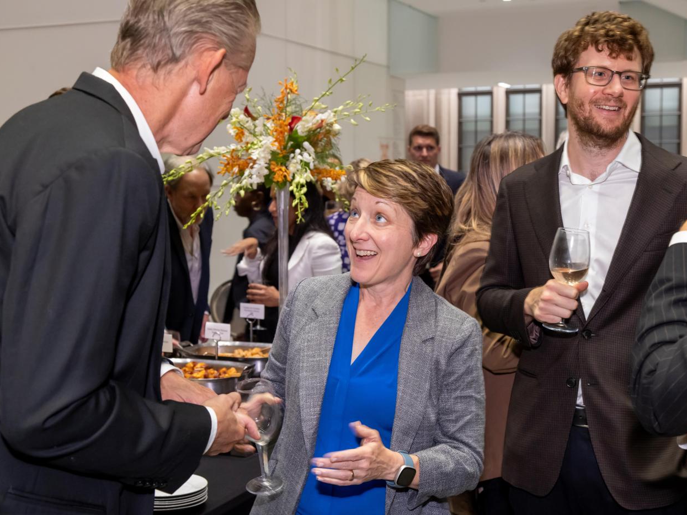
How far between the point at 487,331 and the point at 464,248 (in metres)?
0.32

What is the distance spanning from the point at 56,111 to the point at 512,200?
4.77ft

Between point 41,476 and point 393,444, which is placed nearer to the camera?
point 41,476

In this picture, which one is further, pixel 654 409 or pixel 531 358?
pixel 531 358

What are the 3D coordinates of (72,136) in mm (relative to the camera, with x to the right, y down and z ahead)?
(-393, -176, 1095)

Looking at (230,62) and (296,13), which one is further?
(296,13)

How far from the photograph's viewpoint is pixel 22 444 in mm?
1030

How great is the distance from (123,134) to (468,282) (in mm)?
1951

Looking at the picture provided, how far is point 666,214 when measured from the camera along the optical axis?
200cm

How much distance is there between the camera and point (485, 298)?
2.26 m

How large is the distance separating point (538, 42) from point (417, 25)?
4.75ft

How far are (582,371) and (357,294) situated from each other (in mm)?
633

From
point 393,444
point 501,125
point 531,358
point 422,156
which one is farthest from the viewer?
point 501,125

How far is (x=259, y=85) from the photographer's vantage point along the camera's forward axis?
20.0ft

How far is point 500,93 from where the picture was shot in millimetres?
16459

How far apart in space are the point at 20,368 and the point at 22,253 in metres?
0.15

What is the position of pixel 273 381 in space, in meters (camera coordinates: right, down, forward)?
(-0.19, 0.33, 2.01)

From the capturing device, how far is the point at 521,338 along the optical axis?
6.94ft

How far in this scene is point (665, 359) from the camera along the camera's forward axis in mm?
1195

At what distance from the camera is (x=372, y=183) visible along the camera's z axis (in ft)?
6.43

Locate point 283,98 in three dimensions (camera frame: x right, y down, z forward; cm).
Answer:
(-24, -64, 307)

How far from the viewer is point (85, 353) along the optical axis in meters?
1.02

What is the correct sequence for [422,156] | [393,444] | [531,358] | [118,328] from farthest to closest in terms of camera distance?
[422,156] → [531,358] → [393,444] → [118,328]
